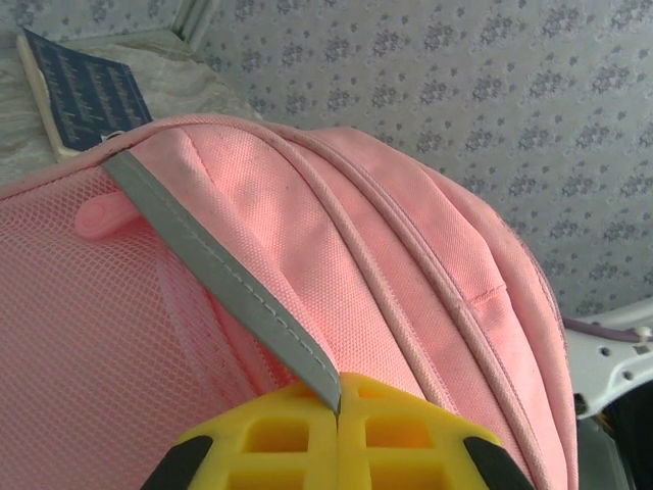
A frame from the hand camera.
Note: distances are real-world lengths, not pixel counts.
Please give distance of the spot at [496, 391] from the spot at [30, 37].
58.8 cm
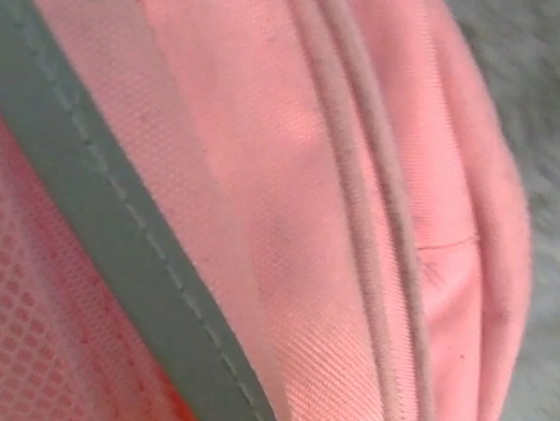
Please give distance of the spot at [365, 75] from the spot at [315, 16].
1.7 cm
